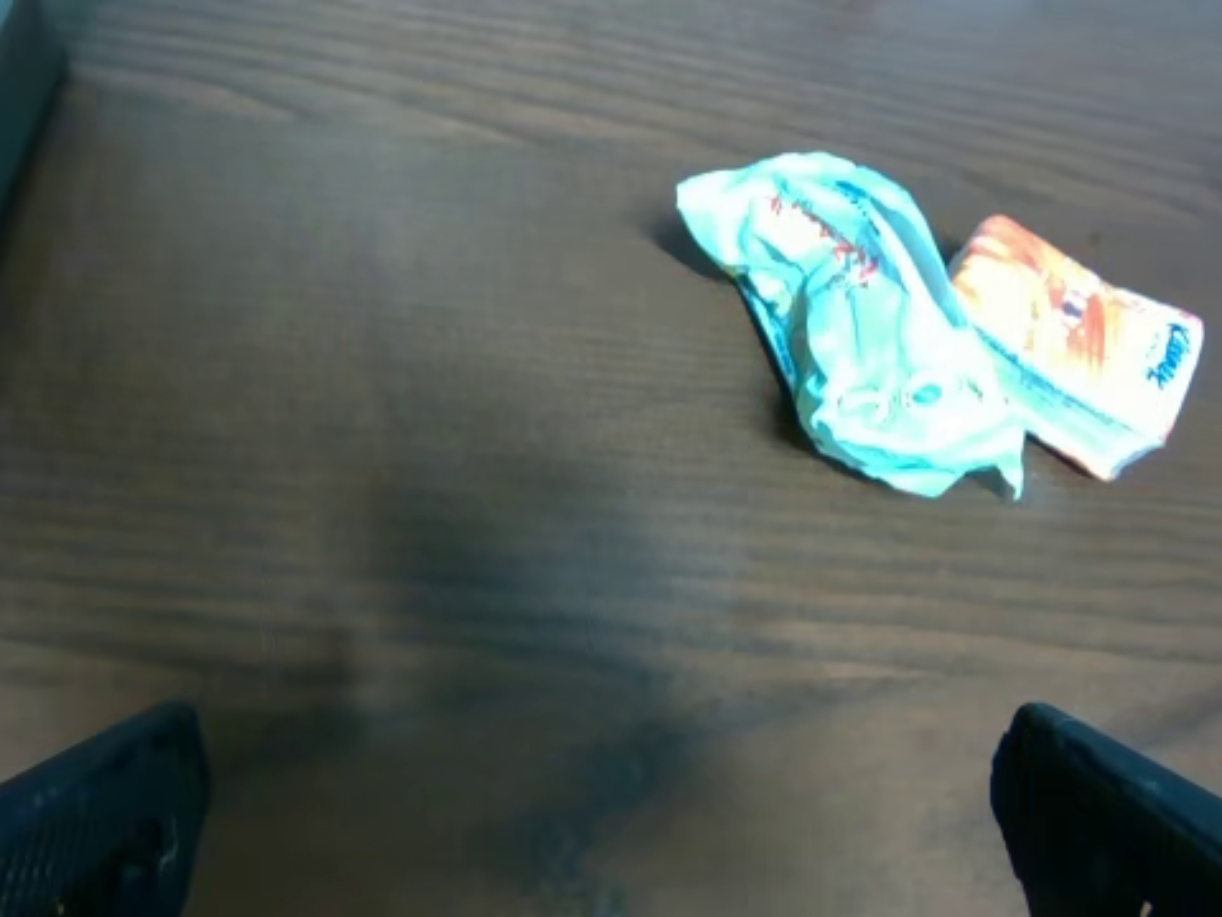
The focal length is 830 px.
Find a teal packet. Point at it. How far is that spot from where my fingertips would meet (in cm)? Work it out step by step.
Where the fingertips would meet: at (582, 752), depth ~ 9.5 cm
Teal packet: at (808, 227), depth ~ 22.5 cm
Forward = object depth - fingertip depth = 22.5 - 9.5 = 13.0 cm
Right of the fingertips ~ 6.0 cm
Down from the fingertips ~ -9.7 cm
Distance = sqrt(forward**2 + right**2 + down**2) = sqrt(13.0**2 + 6.0**2 + (-9.7)**2) = 17.3 cm
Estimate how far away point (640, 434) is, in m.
0.223
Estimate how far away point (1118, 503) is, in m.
0.243
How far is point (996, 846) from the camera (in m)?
0.187
